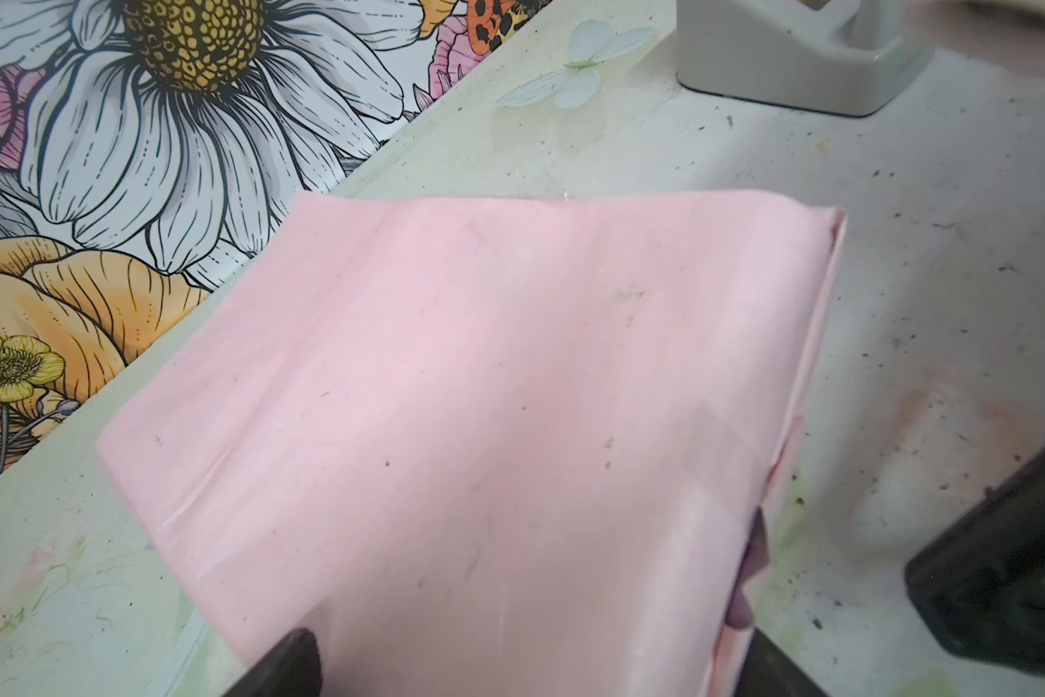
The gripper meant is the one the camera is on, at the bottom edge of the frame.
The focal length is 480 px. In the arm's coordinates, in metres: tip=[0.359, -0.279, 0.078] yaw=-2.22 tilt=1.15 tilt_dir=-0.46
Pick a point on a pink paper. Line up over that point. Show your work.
Pink paper: at (446, 457)
Where the gripper would land: (522, 662)
Offset right in the image ≈ -0.014 m
Offset up in the image ≈ 0.038 m
Image right, in the arm's axes = (cos(yaw), sin(yaw)) = (cos(-2.22), sin(-2.22)) = (-0.605, -0.797)
Image up, in the arm's axes = (-sin(yaw), cos(yaw)) = (0.797, -0.605)
Move = offset right · image right + offset up · image up = -0.014 · (-0.605, -0.797) + 0.038 · (0.797, -0.605) = (0.039, -0.012) m
New position = tip + move = (0.359, -0.279) + (0.039, -0.012) = (0.398, -0.291) m
Distance to move = √(0.039² + (-0.012)²) = 0.041 m
Lined up before the move (within 0.02 m)? 0.041 ≥ 0.02, so no
